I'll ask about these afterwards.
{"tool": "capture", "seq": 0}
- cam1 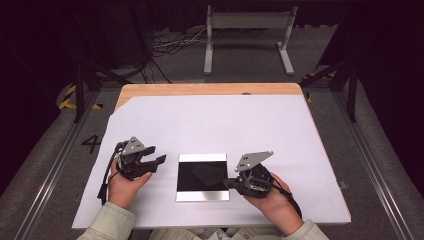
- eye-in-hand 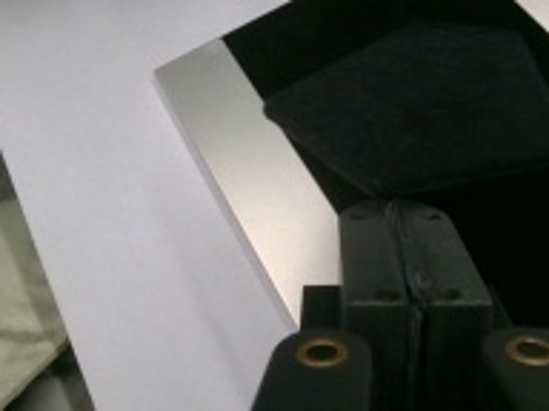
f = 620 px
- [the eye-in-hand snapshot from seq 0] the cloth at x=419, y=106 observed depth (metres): 0.22
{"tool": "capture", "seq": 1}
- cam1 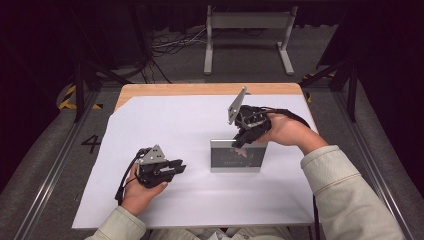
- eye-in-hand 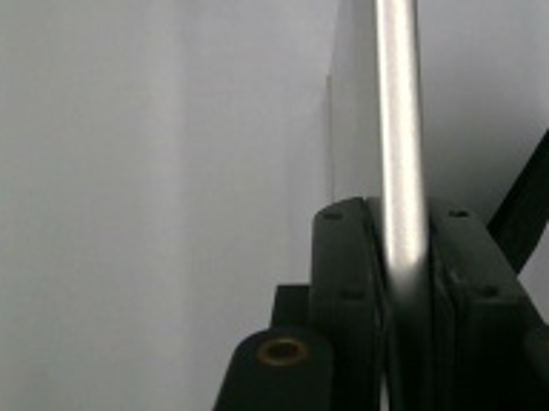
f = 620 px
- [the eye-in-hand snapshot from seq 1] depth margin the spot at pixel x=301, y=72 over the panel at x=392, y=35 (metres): 0.16
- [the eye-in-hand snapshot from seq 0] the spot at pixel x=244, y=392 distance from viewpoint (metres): 0.19
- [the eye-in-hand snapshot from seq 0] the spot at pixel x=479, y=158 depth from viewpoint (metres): 0.20
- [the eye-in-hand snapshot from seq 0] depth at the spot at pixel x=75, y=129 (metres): 0.25
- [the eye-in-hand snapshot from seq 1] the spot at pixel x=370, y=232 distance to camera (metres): 0.10
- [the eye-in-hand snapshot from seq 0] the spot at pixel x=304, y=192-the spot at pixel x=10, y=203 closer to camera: spot at pixel x=304, y=192
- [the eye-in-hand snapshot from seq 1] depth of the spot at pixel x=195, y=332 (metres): 0.25
